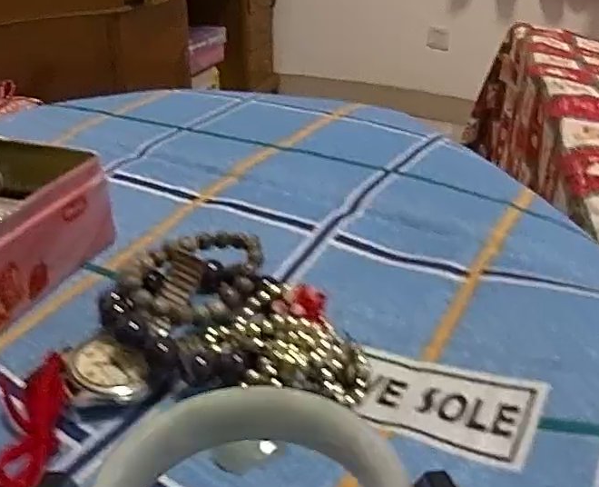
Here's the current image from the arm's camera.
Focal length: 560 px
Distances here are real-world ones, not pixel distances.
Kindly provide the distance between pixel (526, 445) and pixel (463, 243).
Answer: about 12.4 centimeters
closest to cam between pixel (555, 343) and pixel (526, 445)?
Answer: pixel (526, 445)
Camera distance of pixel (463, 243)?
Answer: about 26.7 centimeters
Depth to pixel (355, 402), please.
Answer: about 19.1 centimeters
